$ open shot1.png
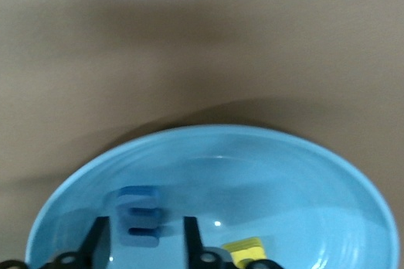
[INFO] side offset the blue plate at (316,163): Right 8.4 centimetres.
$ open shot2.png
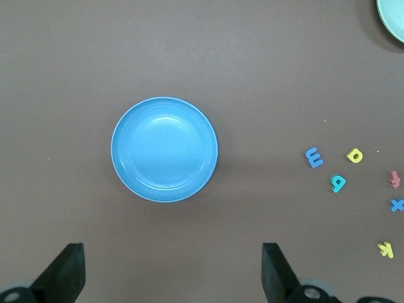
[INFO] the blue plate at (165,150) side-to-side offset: Left 4.3 centimetres.
